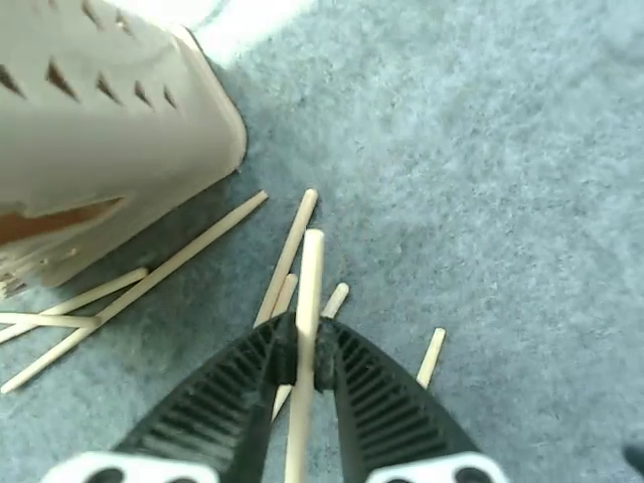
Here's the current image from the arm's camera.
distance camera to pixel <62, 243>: 158 millimeters
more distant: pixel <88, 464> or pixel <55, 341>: pixel <55, 341>
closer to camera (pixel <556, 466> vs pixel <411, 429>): pixel <411, 429>
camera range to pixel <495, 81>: 173 millimeters
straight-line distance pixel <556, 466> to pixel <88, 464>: 204 millimeters
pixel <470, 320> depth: 197 millimeters
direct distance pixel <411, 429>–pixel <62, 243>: 135 millimeters
